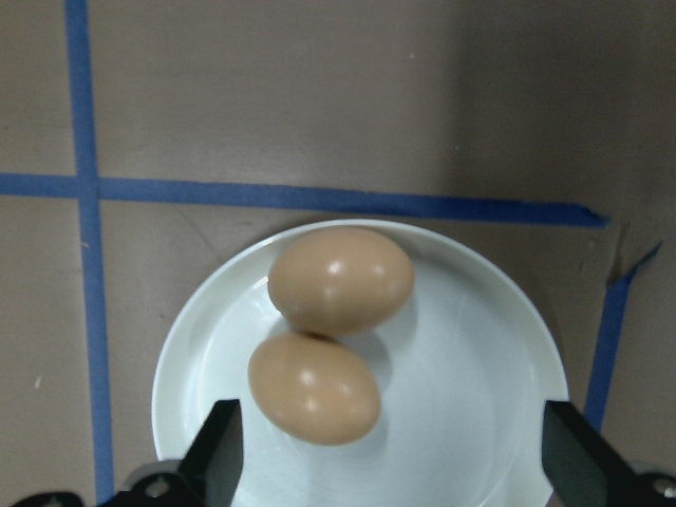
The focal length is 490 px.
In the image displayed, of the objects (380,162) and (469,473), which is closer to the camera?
(380,162)

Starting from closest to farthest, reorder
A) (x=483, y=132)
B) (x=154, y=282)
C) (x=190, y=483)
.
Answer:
(x=190, y=483) < (x=483, y=132) < (x=154, y=282)

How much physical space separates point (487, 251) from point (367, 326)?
66mm

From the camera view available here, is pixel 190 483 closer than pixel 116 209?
Yes

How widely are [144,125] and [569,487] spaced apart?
7.92 inches

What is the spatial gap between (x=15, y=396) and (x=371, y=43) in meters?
0.24

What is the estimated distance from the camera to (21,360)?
23.5cm

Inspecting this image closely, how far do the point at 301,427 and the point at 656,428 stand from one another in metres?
0.17

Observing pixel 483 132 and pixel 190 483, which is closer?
pixel 190 483

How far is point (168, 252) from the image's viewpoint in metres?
0.22

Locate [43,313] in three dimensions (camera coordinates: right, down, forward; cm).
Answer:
(-14.0, 2.8, 22.9)

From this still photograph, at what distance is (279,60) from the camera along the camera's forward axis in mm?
201

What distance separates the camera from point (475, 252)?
195mm

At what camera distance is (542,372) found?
210 millimetres

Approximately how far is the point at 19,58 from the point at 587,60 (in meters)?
0.23

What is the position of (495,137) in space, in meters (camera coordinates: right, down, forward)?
(0.064, -0.049, 0.204)

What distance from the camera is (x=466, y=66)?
0.651 ft

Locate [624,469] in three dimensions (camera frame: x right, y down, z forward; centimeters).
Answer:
(6.0, 4.6, 10.4)

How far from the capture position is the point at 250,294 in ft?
0.70

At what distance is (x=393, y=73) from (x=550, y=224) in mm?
93

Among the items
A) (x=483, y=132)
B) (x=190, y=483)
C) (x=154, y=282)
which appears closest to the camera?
(x=190, y=483)

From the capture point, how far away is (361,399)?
0.627ft

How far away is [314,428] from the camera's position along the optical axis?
0.19 meters
